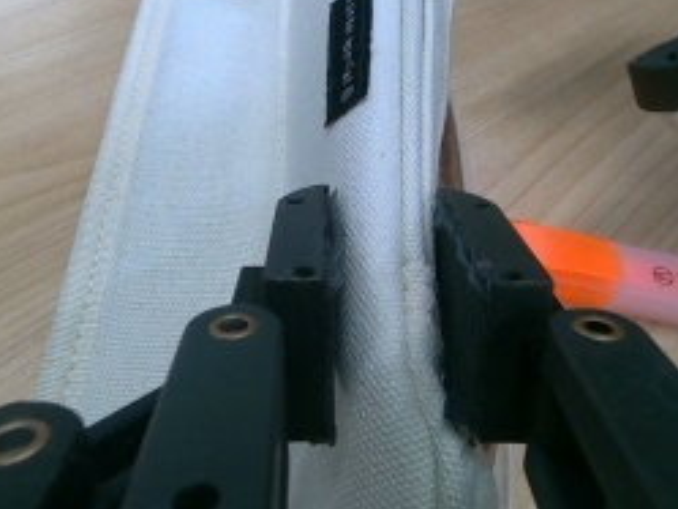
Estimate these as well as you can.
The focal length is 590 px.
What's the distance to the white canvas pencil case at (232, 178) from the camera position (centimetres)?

Around 18.5 centimetres.

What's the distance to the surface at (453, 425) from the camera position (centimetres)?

Around 9.0 centimetres.

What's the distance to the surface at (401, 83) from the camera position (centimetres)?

Around 12.5 centimetres.

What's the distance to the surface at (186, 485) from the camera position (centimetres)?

Around 5.2 centimetres.

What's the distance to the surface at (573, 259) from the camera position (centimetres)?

Around 19.1 centimetres.

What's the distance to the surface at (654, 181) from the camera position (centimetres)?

Around 23.5 centimetres.

